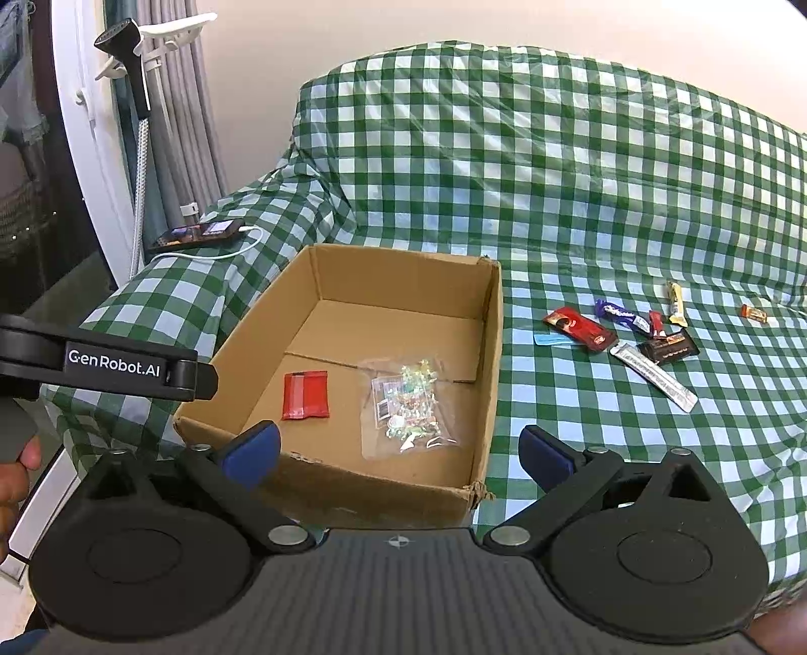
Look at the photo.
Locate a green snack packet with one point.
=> The camera can't see the green snack packet from here.
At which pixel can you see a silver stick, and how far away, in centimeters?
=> (653, 376), 47.7 centimeters
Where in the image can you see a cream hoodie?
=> I can't answer that: there isn't a cream hoodie in the photo.
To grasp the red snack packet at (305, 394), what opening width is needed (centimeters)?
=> About 5.5 centimeters across.
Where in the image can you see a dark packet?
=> (669, 348)
